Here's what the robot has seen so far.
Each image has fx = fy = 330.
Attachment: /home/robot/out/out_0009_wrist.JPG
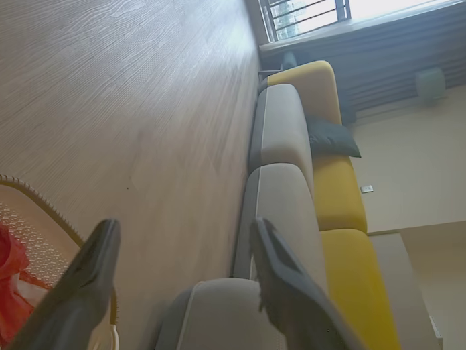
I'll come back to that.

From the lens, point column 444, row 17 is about 3.5 meters away.
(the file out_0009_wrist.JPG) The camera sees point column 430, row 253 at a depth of 2.6 meters.
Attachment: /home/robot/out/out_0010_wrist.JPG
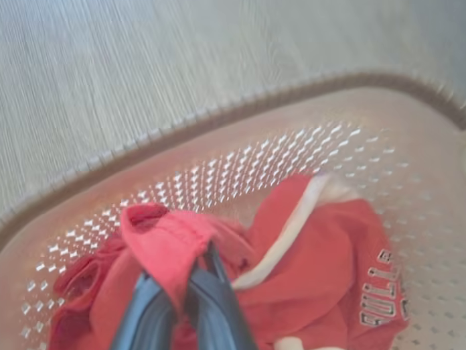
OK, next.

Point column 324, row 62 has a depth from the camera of 0.4 meters.
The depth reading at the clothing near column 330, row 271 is 0.2 meters.
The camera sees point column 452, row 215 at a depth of 0.2 meters.
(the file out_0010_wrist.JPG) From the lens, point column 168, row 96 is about 0.4 meters away.
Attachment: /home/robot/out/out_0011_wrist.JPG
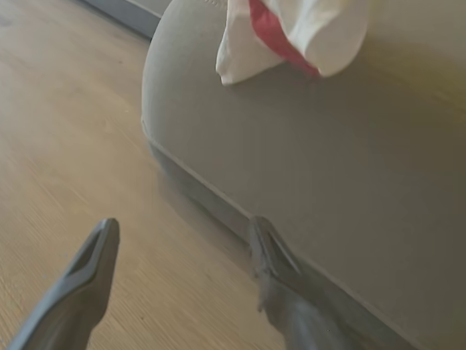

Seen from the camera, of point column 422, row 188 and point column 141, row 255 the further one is point column 141, row 255.
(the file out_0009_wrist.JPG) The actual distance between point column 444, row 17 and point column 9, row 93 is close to 4.1 meters.
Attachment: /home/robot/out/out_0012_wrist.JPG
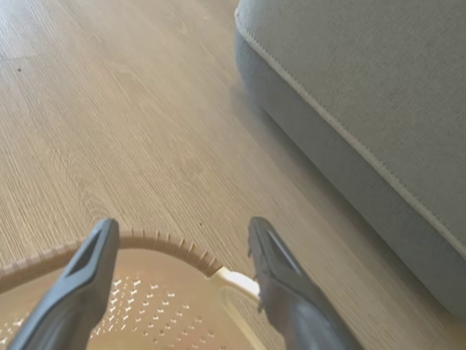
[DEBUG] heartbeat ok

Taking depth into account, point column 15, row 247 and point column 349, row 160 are 0.4 meters apart.
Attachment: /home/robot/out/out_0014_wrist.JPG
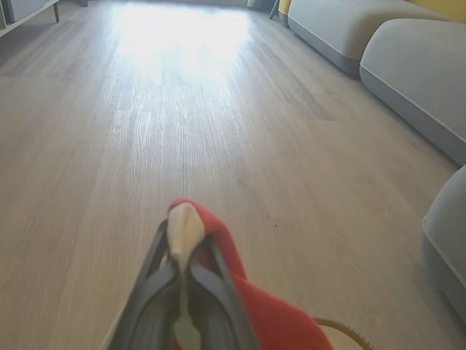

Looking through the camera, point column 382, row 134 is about 1.4 meters away.
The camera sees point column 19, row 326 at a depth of 0.5 meters.
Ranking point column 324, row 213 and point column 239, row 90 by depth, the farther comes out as point column 239, row 90.
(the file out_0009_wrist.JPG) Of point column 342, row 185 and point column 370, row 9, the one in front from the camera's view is point column 342, row 185.
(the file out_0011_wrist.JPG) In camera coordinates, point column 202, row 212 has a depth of 0.6 meters.
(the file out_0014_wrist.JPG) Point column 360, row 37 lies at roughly 1.8 meters from the camera.
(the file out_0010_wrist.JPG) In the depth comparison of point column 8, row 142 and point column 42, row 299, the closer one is point column 42, row 299.
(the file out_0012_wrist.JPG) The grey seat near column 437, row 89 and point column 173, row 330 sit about 0.3 meters from each other.
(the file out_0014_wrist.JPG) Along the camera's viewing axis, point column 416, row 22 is 1.5 meters out.
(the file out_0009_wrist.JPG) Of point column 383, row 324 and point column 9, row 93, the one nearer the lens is point column 9, row 93.
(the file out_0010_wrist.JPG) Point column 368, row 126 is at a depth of 0.2 meters.
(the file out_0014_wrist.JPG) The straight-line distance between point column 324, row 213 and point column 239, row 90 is 0.9 meters.
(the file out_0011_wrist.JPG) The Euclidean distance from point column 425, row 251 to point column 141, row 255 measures 0.4 meters.
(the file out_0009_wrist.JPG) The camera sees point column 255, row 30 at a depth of 3.6 meters.
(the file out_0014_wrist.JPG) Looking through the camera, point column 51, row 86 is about 1.4 meters away.
